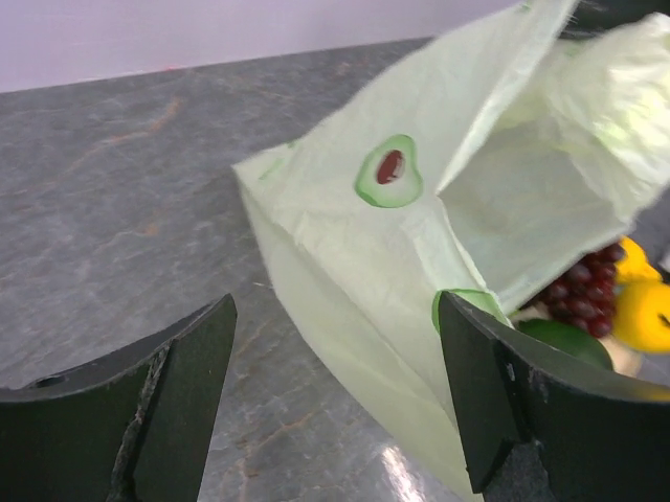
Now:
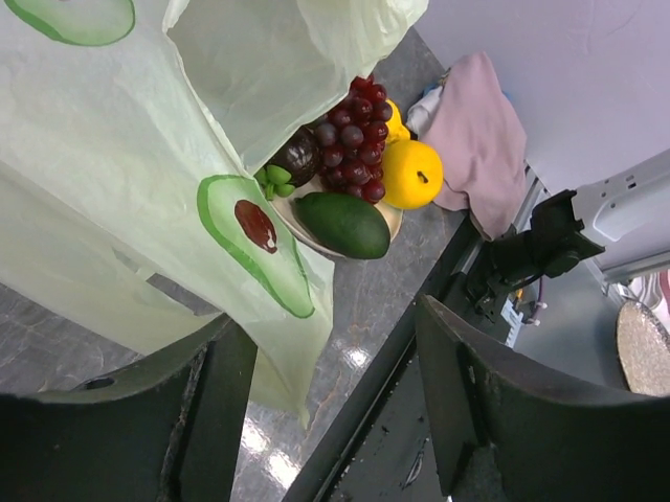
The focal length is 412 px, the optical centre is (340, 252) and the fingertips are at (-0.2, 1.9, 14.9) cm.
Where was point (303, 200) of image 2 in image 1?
[525, 323]
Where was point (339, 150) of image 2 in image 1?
[565, 284]
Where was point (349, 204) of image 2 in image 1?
[568, 333]
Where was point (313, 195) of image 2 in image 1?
[536, 320]
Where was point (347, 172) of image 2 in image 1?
[572, 304]
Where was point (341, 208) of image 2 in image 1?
[559, 336]
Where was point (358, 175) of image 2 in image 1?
[582, 308]
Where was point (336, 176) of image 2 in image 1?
[560, 306]
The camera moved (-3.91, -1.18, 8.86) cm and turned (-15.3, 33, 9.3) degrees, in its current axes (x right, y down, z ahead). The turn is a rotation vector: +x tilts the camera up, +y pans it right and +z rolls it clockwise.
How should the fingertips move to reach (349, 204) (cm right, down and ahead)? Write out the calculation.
Match in image 1: (568, 333)
Lens distortion: small, but the parallax is too slight for a reliable depth
Estimated depth ≈ 39.1 cm
Right of the camera = (x - centre x) · depth / focal length = (349 - 340) · 39.1 / 412 = 0.9 cm
Down from the camera = (y - centre y) · depth / focal length = (204 - 252) · 39.1 / 412 = -4.6 cm
Offset = (right, down, depth) - fingertips = (0.9, -4.6, 39.1) - (-0.2, 1.9, 14.9) = (1.1, -6.5, 24.2) cm
Between the fingers? no
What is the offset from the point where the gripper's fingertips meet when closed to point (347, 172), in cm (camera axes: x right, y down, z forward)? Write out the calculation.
Match in image 1: (572, 304)
Lens distortion: small, but the parallax is too slight for a reliable depth
Estimated depth ≈ 39.4 cm
Right of the camera ≈ 0.6 cm
Down from the camera ≈ -7.8 cm
Offset = (right, down, depth) - fingertips = (0.6, -7.8, 39.4) - (-0.2, 1.9, 14.9) = (0.8, -9.7, 24.5) cm
Between the fingers? no
